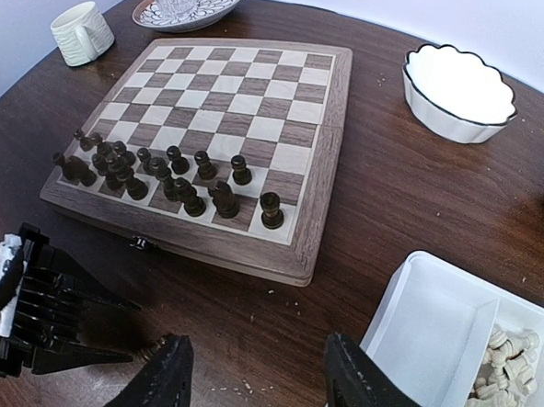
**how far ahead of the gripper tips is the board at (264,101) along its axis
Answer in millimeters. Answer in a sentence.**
The forward distance from the fingertips along the approach axis to the board at (264,101) is 255 millimeters.

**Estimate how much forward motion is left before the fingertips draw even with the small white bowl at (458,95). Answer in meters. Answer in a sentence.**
Projected onto the approach axis, the distance from the fingertips to the small white bowl at (458,95) comes to 0.27 meters.

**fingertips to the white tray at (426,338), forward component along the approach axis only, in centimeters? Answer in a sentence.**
To be level with the white tray at (426,338), the gripper must still advance 7 centimeters.

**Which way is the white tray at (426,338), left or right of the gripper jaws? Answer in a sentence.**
The white tray at (426,338) is positioned to the gripper's right.

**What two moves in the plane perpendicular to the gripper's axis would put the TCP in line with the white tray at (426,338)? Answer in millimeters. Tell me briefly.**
Move 128 millimeters to the right and 95 millimeters down.

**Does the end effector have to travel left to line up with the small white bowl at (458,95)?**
No

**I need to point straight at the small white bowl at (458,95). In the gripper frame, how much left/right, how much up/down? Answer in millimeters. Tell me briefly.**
It's 246 millimeters to the right and 61 millimeters up.

